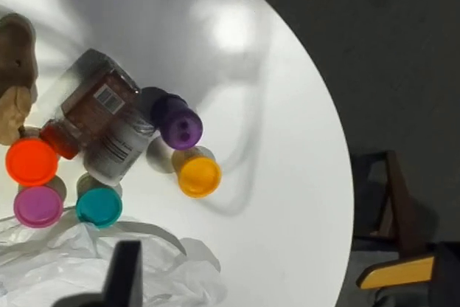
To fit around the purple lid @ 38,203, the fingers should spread 49 mm.
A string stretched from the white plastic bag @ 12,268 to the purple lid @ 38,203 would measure 90 mm.
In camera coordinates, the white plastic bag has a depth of 587 mm.
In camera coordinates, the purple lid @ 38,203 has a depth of 551 mm.
